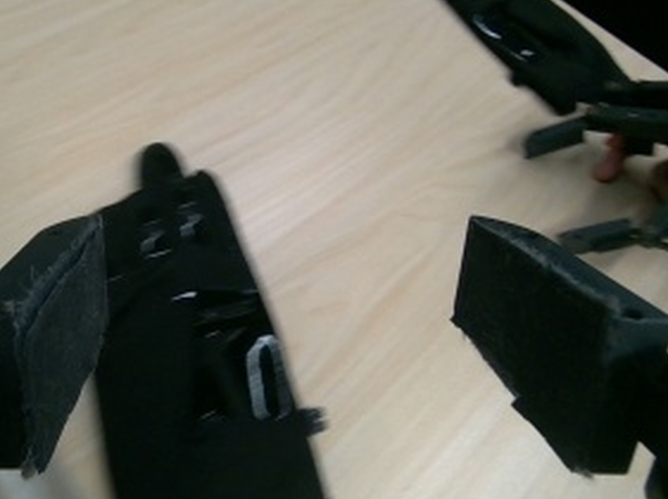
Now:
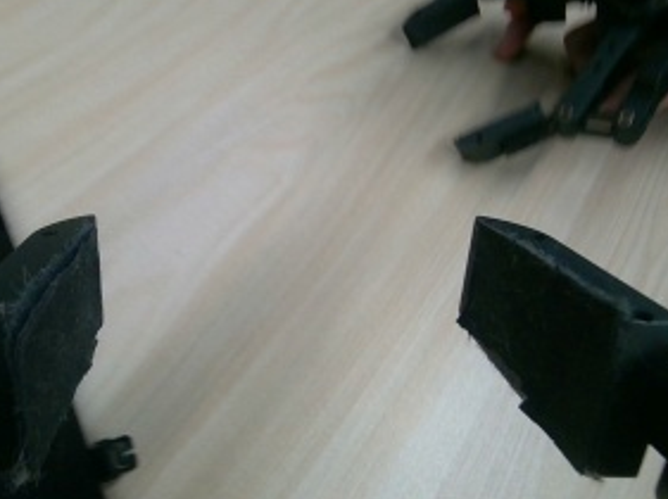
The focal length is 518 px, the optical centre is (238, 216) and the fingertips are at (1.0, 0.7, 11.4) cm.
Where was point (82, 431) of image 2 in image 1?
[295, 399]
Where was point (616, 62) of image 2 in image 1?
out of view
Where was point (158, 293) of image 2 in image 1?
[339, 314]
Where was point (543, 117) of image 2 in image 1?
[629, 230]
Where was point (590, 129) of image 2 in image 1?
[665, 244]
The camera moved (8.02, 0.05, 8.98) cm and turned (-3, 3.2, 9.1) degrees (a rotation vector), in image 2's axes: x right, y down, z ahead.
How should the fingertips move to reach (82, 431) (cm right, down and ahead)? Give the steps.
In image 1: (295, 399)
Lens distortion: small
With the camera's turn undone = (295, 399) rotated by (3, -3.2, -9.1) degrees = (291, 359)
Disparity in x = 291 - 82 = 209 px
Pixels from centre = 291 - 238 = 53 px
Depth = (focal length * move right - pixels from centre * move ahead) / disparity = (518 * 8.02 - 53 * 8.98) / 209 = (4154.36 - 475.94) / 209 = 3678.42 / 209 = 17.6 cm
Right of the camera = (x - centre x) * depth / focal length = (82 - 238) * 17.6 / 518 = -5.3 cm
Down from the camera = (y - centre y) * depth / focal length = (431 - 216) * 17.6 / 518 = 7.3 cm
Offset = (right, down, depth) - fingertips = (-5.3, 7.3, 17.6) - (1.0, 0.7, 11.4) = (-6.3, 6.6, 6.2) cm
If I closed now, would that point be between the fingertips? no
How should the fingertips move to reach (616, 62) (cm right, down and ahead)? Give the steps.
In image 1: out of view, so can't triangulate
Depth by eye ~ 22.1 cm
Right of the camera ~ 16.4 cm
Down from the camera ~ -6.6 cm
Offset = (right, down, depth) - fingertips = (16.4, -6.6, 22.1) - (1.0, 0.7, 11.4) = (15.4, -7.3, 10.7) cm
If I closed now, would that point be between the fingertips? no
